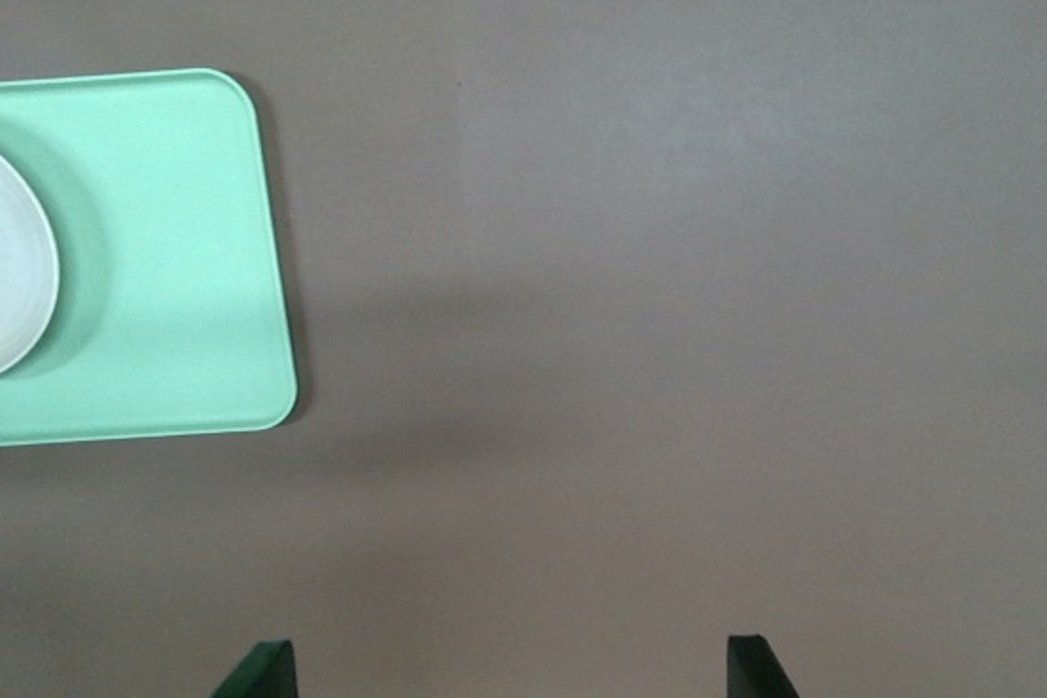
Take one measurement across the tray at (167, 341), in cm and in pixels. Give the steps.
True size ≈ 27.0 cm
Edges: (102, 77), (124, 437)
Size in the image = √((124 - 102)² + (437 - 77)²) = 361 px
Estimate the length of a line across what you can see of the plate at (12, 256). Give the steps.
True size ≈ 15.6 cm
Edges: (4, 159), (4, 369)
Size in the image = 369 - 159 = 210 px
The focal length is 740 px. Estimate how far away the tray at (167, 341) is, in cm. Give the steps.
Distance = focal length × true size / size in the image = 740 × 27.0 / 361 = 55.3 cm
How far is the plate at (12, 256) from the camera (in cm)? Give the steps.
Distance = focal length × true size / size in the image = 740 × 15.6 / 210 = 55.0 cm
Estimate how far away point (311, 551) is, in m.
0.607
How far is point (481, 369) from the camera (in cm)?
56.8
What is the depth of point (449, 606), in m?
0.618
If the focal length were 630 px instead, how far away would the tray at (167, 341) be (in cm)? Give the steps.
Distance = focal length × true size / size in the image = 630 × 27.0 / 361 = 47.1 cm
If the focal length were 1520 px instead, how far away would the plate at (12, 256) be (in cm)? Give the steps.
Distance = focal length × true size / size in the image = 1520 × 15.6 / 210 = 112.9 cm
